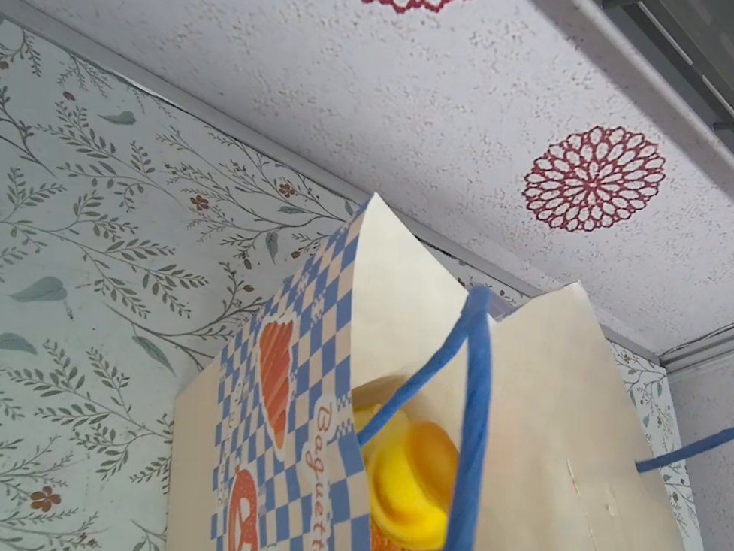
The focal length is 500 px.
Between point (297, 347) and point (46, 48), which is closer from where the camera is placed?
point (297, 347)

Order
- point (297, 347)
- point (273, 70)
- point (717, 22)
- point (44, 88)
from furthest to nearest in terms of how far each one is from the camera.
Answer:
point (273, 70)
point (44, 88)
point (717, 22)
point (297, 347)

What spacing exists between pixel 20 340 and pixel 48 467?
0.267 ft

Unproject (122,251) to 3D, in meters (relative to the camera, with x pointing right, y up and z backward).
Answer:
(-0.186, 0.016, -0.436)

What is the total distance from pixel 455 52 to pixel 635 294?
490 millimetres

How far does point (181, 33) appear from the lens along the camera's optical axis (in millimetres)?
507

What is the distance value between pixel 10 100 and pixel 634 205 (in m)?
0.631

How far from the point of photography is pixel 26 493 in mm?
340

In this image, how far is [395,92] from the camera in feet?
1.722

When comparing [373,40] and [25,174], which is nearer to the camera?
[25,174]

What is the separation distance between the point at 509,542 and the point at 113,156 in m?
0.419

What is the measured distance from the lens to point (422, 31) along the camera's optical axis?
1.551 feet

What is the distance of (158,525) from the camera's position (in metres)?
0.364

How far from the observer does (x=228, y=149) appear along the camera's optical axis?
0.531 m

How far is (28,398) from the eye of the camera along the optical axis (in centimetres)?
36.3

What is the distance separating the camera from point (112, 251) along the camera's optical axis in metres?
0.432

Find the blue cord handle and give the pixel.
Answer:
[472, 451]

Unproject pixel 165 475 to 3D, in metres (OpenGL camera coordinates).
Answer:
(-0.139, -0.134, -0.380)
